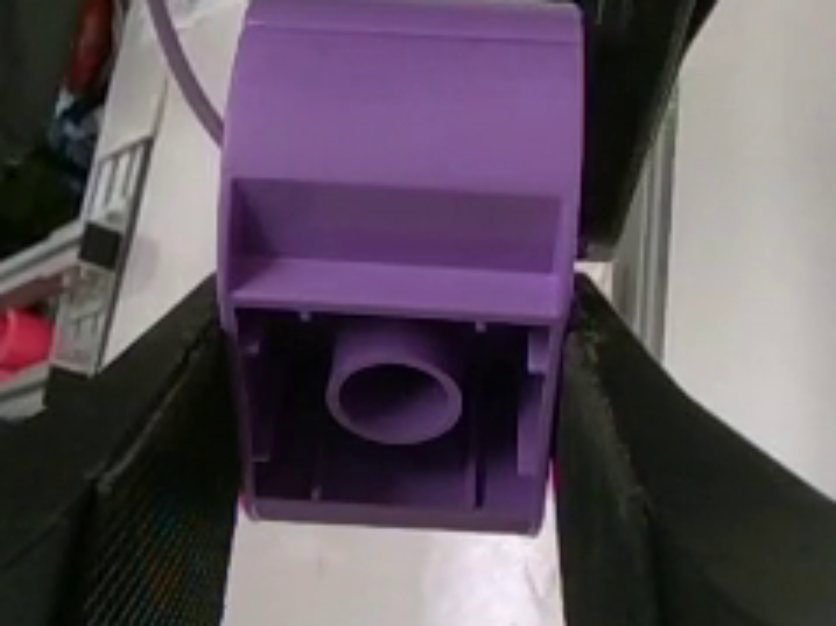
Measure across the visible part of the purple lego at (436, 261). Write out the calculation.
Physical span: about 3.1 cm
Edges: (221, 249), (570, 270)
Apparent span = sqrt((570 - 221)^2 + (270 - 249)^2) = 350 px
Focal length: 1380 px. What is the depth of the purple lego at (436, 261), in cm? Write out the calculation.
Distance from the camera = focal length * physical span / apparent span = 1380 * 3.1 / 350 = 12.2 cm
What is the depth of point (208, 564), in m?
0.12
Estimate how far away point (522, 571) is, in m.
0.55
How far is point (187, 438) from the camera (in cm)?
10.7
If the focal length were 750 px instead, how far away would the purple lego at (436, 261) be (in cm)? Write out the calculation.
Distance from the camera = focal length * physical span / apparent span = 750 * 3.1 / 350 = 6.6 cm
